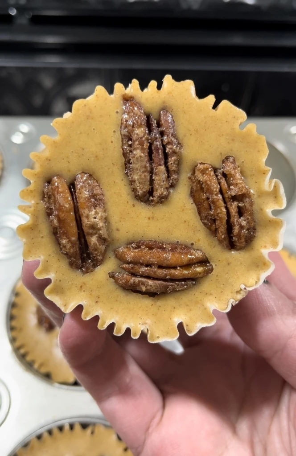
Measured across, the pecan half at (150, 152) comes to 1.6 centimeters.
